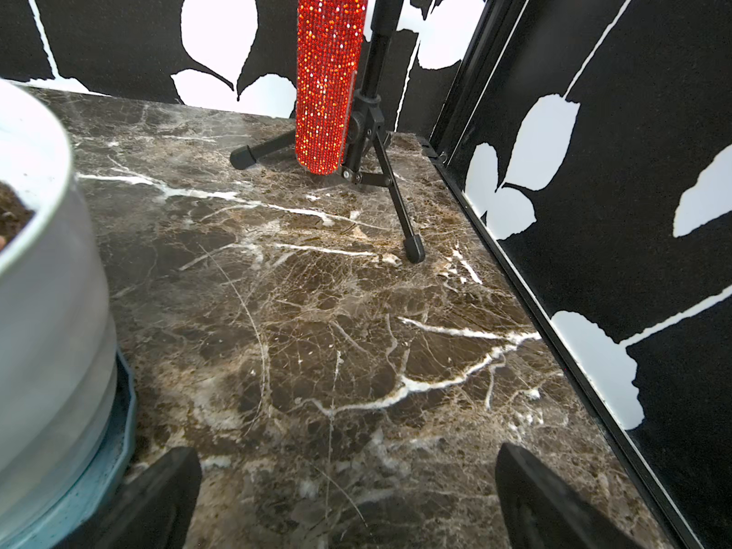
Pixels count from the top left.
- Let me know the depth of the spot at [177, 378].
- Roughly 15.7 cm.
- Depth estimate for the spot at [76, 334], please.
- Roughly 7.8 cm.
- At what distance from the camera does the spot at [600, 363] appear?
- Roughly 29.8 cm.
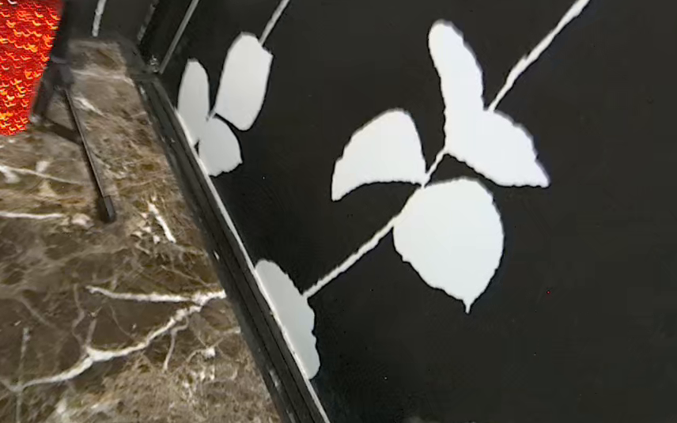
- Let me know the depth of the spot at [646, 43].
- Roughly 33.4 cm.
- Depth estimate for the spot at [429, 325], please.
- Roughly 43.2 cm.
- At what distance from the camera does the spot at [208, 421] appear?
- Roughly 36.7 cm.
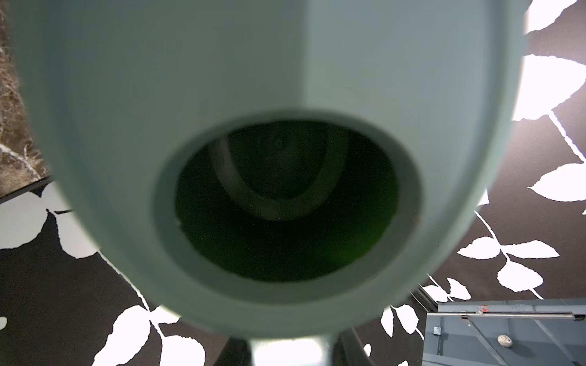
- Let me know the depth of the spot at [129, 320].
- Roughly 36.5 cm.
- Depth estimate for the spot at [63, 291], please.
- Roughly 34.3 cm.
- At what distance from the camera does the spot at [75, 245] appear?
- Roughly 37.1 cm.
